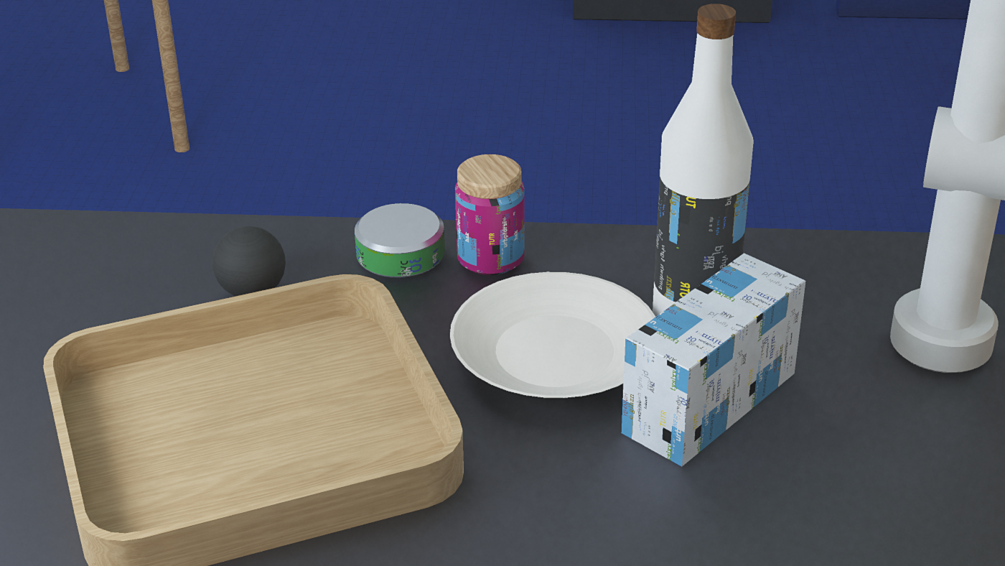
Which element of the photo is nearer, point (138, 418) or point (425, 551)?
point (425, 551)

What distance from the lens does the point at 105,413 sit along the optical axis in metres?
1.29

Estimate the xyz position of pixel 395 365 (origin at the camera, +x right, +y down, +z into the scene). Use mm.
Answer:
(-93, 71, 1342)

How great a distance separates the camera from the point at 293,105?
3.06m

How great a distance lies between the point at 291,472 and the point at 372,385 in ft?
0.41

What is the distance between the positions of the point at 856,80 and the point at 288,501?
2.23 metres

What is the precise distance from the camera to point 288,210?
8.996ft

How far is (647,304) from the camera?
55.75 inches

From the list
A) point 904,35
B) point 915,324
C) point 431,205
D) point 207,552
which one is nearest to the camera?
point 207,552

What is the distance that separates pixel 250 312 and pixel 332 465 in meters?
0.20

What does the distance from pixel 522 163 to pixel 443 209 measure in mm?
212

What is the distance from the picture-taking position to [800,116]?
3.00 meters

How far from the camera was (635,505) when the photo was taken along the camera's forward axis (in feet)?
3.93

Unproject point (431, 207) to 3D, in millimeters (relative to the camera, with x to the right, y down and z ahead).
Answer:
(-126, -135, 2744)

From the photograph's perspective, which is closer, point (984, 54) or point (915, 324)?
point (984, 54)

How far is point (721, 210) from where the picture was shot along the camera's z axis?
1290 mm

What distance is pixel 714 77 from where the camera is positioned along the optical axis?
1242 mm
